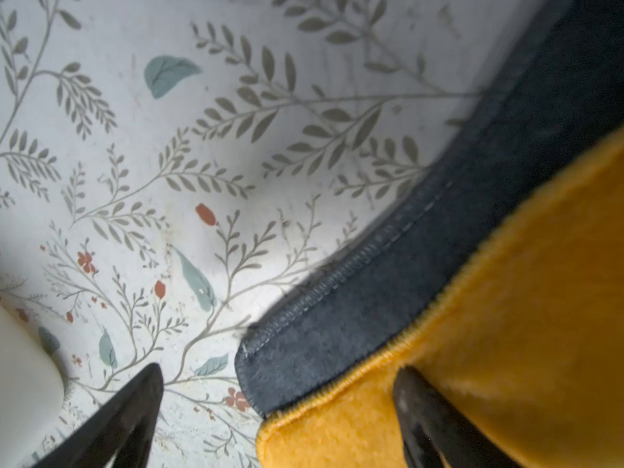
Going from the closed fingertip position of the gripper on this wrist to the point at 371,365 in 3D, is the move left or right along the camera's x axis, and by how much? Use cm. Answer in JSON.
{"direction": "right", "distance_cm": 3.3}

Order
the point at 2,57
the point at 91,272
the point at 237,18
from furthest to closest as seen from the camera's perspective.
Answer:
the point at 91,272 → the point at 2,57 → the point at 237,18

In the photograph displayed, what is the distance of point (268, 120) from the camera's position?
8.3 cm

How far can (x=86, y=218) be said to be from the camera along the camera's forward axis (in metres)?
0.116

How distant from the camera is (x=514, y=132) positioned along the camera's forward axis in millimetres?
73

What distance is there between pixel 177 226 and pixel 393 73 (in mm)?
93

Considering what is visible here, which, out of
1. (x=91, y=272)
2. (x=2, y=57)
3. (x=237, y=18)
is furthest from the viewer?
(x=91, y=272)

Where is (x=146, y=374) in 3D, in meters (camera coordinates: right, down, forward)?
(-0.055, 0.043, 0.081)

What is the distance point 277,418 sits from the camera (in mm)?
126

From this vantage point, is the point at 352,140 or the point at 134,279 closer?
the point at 352,140

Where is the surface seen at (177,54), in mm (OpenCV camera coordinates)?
(-45, -55, 81)

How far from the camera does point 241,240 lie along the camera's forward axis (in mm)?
101

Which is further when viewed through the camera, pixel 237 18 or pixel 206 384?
pixel 206 384

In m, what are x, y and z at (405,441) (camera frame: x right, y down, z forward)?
(0.031, 0.065, 0.094)

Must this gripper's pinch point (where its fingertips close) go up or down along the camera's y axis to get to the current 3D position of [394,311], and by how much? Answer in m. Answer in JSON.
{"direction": "up", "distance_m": 0.024}

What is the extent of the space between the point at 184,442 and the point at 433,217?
0.646ft

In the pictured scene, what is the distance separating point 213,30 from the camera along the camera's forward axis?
7.7cm

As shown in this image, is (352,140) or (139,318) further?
(139,318)

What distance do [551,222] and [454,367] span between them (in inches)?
1.97

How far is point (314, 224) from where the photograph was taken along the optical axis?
0.093m

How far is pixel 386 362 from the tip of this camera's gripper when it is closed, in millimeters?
39

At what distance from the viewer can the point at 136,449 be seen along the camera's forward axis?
75 millimetres

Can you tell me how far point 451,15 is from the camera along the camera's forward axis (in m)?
0.066

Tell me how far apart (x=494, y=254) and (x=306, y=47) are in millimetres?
77

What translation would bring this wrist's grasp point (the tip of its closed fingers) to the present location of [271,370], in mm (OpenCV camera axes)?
(-8, 9, 25)

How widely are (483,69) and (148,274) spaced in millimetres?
143

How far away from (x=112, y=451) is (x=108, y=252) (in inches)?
3.50
